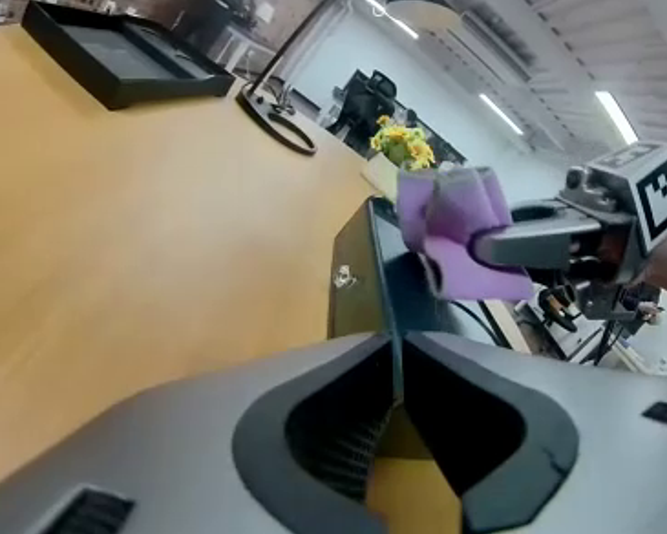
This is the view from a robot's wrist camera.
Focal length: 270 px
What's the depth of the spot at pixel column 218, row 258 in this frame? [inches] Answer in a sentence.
The spot at pixel column 218, row 258 has a depth from the camera of 9.1 in.
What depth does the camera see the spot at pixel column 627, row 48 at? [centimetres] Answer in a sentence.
The spot at pixel column 627, row 48 appears at a camera distance of 107.1 cm.
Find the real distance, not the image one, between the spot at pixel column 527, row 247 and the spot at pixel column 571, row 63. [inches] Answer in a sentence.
The distance of the spot at pixel column 527, row 247 from the spot at pixel column 571, row 63 is about 149.2 in.
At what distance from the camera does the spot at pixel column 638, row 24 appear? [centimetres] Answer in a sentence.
Looking through the camera, the spot at pixel column 638, row 24 is about 77.1 cm away.
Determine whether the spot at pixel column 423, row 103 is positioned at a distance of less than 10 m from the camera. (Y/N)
Y
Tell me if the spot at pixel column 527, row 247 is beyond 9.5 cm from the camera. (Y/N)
Y
